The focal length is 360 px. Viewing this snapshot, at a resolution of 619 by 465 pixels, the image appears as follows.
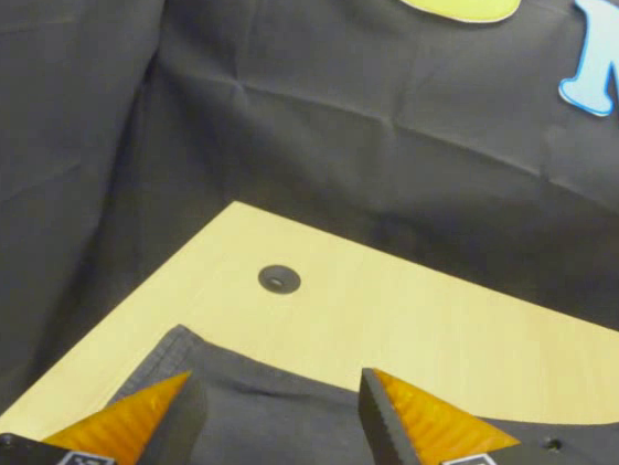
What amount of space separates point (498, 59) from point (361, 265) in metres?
0.494

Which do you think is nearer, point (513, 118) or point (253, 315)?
point (253, 315)

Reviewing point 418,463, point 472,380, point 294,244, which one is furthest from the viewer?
point 294,244

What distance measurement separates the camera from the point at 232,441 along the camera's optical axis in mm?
241

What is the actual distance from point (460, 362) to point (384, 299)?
142mm

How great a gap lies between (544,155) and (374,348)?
509 millimetres

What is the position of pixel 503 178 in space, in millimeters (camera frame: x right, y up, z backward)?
(370, 115, -591)

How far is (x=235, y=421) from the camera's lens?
258mm

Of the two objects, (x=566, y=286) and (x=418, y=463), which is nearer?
(x=418, y=463)

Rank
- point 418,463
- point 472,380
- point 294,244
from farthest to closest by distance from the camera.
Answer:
point 294,244
point 472,380
point 418,463

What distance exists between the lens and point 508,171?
58.2cm

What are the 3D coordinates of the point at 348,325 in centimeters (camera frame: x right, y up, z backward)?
(4.7, -12.4, -40.4)

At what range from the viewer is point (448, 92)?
0.565 metres

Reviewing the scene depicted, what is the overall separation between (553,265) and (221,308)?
64.8cm

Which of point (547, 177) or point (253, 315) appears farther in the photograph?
point (547, 177)

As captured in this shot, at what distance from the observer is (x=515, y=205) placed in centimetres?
60.0

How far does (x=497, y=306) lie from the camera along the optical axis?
504 mm

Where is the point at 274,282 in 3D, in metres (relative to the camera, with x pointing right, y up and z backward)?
(-0.044, -0.071, -0.435)

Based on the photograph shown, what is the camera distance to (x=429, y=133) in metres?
0.611

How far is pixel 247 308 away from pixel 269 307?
0.026 meters

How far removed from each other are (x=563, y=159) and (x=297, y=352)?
60.4cm

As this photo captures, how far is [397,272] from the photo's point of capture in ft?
1.691

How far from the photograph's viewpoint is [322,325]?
1.297 ft
